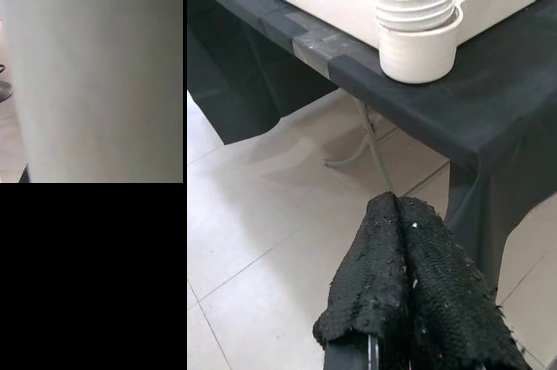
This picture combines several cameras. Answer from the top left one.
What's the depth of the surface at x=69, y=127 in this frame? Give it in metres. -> About 0.051 metres.
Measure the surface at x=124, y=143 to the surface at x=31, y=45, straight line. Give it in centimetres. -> About 2.1 centimetres.
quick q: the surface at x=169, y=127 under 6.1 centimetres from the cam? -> Yes.
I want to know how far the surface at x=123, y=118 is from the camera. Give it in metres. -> About 0.048 metres.
